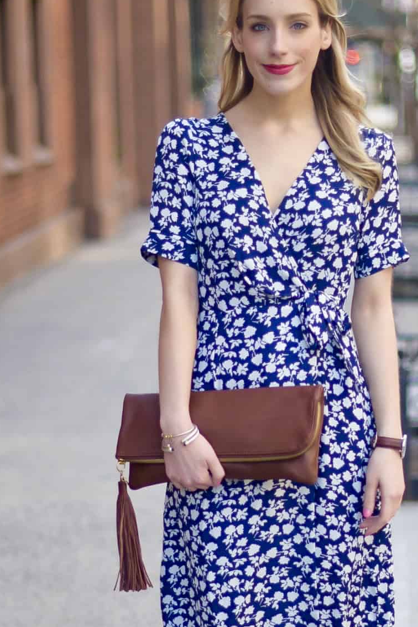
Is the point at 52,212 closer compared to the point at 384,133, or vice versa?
the point at 384,133

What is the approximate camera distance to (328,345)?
3.57 meters

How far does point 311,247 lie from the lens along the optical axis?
3548mm

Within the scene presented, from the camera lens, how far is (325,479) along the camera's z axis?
3536 mm

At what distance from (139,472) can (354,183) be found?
680mm

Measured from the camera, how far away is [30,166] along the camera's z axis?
18299 mm

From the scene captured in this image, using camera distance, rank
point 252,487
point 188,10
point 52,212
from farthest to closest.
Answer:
point 188,10 > point 52,212 > point 252,487

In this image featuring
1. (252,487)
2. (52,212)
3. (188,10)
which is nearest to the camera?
(252,487)

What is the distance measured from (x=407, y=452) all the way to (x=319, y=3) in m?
5.10

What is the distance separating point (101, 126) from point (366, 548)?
18.5 metres

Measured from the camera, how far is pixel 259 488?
351 centimetres

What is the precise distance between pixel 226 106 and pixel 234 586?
0.92 meters

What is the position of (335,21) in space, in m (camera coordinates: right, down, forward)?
(0.25, -0.56, 3.65)

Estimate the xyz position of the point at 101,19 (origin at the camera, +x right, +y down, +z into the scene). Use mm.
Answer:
(-1263, -3450, 22298)

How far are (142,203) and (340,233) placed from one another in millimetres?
23594

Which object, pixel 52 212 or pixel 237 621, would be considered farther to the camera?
pixel 52 212

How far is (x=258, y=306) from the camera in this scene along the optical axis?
3.54m

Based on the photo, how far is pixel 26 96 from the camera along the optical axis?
18.2m

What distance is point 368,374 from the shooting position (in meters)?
3.63

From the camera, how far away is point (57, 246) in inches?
765

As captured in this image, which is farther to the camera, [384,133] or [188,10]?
[188,10]

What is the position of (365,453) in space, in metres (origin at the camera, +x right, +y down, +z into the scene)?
(0.30, 0.27, 3.59)

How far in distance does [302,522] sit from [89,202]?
60.1 ft
